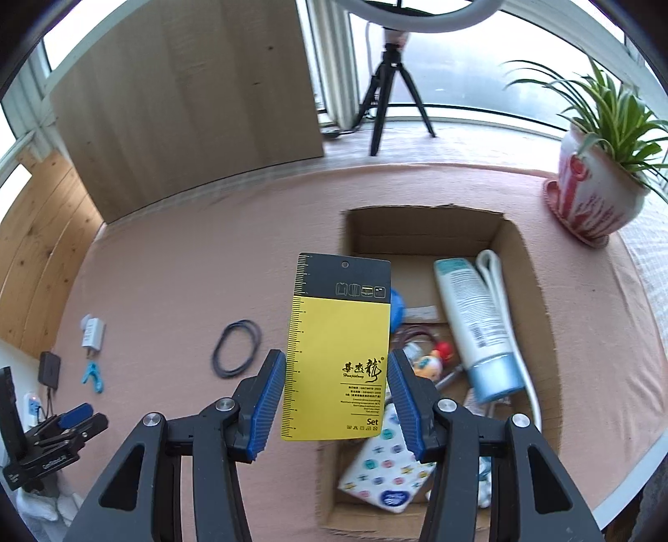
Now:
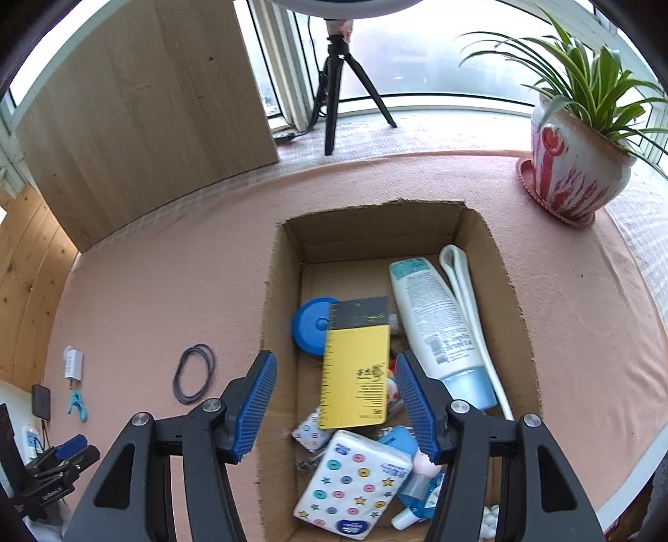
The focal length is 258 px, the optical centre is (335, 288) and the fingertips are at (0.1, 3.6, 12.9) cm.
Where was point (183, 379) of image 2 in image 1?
[223, 354]
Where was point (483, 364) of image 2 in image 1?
[513, 352]
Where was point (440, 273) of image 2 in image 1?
[478, 273]
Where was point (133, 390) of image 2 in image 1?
[161, 363]
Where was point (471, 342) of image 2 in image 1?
[505, 332]
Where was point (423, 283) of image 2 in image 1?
[466, 280]
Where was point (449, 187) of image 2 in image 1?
[484, 199]
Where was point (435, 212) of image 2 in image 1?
[478, 219]
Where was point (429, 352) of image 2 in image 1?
[471, 338]
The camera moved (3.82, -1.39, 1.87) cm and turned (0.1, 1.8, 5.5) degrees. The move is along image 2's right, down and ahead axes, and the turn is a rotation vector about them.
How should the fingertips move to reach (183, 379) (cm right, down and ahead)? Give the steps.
In image 1: (223, 354)
Lens distortion: too large to triangulate
Depth by eye ~ 21.0 cm
Right of the camera ~ -14.9 cm
Down from the camera ~ 9.0 cm
Offset = (right, down, depth) - fingertips = (-14.9, 9.0, 21.0) - (0.1, 3.6, 12.9) = (-15.0, 5.4, 8.1) cm
Between the fingers? no
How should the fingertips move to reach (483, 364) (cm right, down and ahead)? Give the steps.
In image 1: (513, 352)
Lens distortion: significant, but it mostly cancels in the depth
Without the rotation = (513, 352) rotated by (-0.1, -1.8, -5.5) degrees = (507, 335)
Shift in y = 335 - 364 = -29 px
Pixels from centre = 335 - 288 = 47 px
Depth = (focal length * move down - pixels from centre * move ahead) / shift = (258 * (-1.39) - 47 * 1.87) / (-29) = (-358.62 - 87.89) / (-29) = -446.51 / (-29) = 15.4 cm
Right of the camera ~ 10.4 cm
Down from the camera ~ 5.4 cm
Offset = (right, down, depth) - fingertips = (10.4, 5.4, 15.4) - (0.1, 3.6, 12.9) = (10.3, 1.8, 2.5) cm
Between the fingers? no
